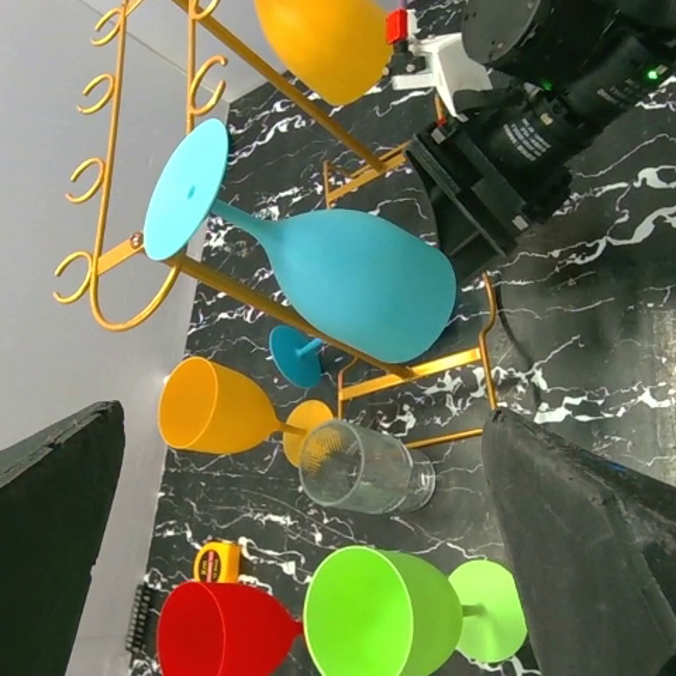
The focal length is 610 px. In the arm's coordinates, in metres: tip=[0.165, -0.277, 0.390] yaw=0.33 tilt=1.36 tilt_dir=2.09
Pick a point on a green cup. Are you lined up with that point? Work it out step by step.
Green cup: pixel (380, 599)
Spot straight below the gripper: (668, 538)
Offset right in the image ≈ -0.165 m
Offset up in the image ≈ -0.037 m
Image right, in the arm's axes = (cos(yaw), sin(yaw)) = (cos(0.33), sin(0.33)) = (0.946, 0.324)
Image up, in the arm's axes = (-sin(yaw), cos(yaw)) = (-0.324, 0.946)
Move = offset right × image right + offset up × image up = -0.165 × (0.946, 0.324) + (-0.037) × (-0.324, 0.946) = (-0.144, -0.088) m
Target = tip + move = (0.165, -0.277) + (-0.144, -0.088) = (0.021, -0.365) m
Length of the move = √((-0.144)² + (-0.088)²) = 0.169 m
Lined up (within 0.02 m)? 0.169 ≥ 0.02, so no
